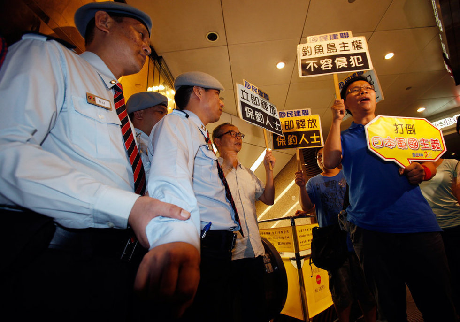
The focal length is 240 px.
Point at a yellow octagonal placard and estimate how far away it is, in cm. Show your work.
Pixel: (404, 139)
Opposite edges: (366, 134), (445, 146)
Size in pixels = sqrt((445 - 366)^2 + (146 - 134)^2) = 80 px
Physical size ≈ 47.3 cm
Depth = focal length * physical size / size in pixels = 240 * 47.3 / 80 = 141.9 cm
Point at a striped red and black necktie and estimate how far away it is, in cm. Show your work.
Pixel: (129, 141)
Opposite edges: (115, 84), (142, 195)
Size in pixels = sqrt((142 - 115)^2 + (195 - 84)^2) = 114 px
Physical size ≈ 43.9 cm
Depth = focal length * physical size / size in pixels = 240 * 43.9 / 114 = 92.4 cm
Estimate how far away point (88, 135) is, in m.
0.793
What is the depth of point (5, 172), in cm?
57.3
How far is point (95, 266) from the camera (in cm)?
65.8
